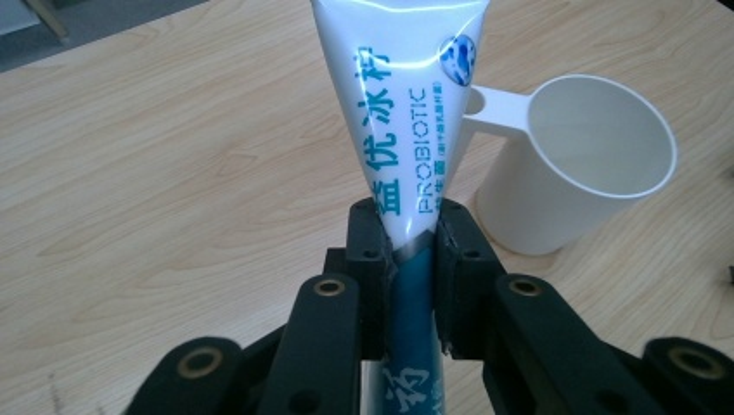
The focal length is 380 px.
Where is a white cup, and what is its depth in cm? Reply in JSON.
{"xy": [573, 165], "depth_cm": 25.0}
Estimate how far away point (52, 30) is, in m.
1.11
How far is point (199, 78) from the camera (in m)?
0.32
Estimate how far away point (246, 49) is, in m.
0.34
